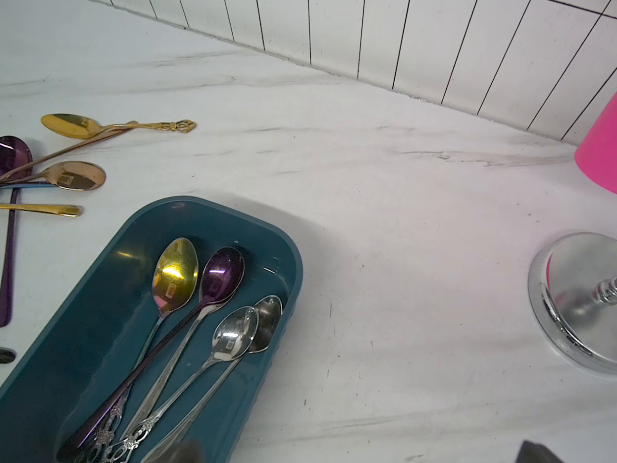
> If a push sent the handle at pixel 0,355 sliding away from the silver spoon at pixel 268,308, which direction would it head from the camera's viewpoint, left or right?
left
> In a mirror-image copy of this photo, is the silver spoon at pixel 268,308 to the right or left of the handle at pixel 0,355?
left
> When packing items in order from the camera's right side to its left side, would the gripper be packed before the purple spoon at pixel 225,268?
yes
